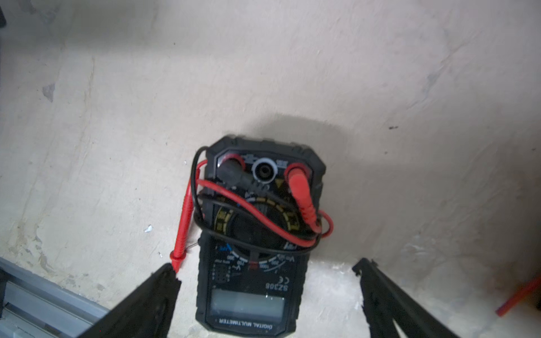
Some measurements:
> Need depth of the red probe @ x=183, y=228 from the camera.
5.9 in
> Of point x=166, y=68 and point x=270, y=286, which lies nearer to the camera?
point x=270, y=286
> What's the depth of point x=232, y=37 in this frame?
6.1 in
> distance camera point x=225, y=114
6.1 in
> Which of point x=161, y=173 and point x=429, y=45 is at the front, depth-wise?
point x=429, y=45
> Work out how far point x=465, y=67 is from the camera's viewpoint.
4.9 in
